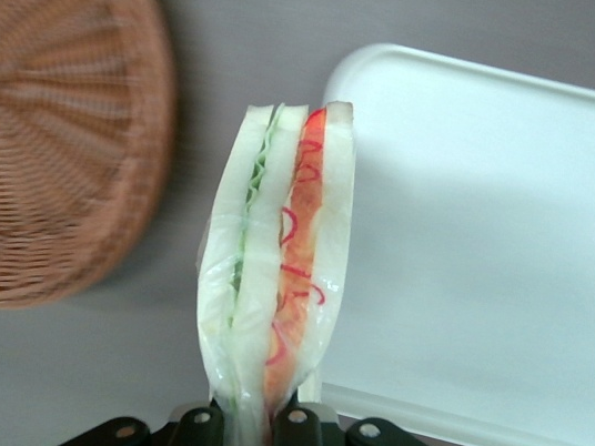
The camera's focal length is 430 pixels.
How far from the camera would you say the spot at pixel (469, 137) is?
In this image, the depth of the spot at pixel (469, 137) is roughly 27.2 cm.
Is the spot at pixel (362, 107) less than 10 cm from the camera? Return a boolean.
False
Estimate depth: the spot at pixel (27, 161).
Looking through the camera, the spot at pixel (27, 161) is about 29.5 cm away.
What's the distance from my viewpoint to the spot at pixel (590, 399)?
The camera is separated from the spot at pixel (590, 399) by 31.6 cm.
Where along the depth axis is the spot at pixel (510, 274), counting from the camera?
The spot at pixel (510, 274) is at a depth of 29.5 cm.
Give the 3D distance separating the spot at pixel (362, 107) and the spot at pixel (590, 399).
In the real scene, the spot at pixel (362, 107) and the spot at pixel (590, 399) are separated by 27.5 cm, point to point.
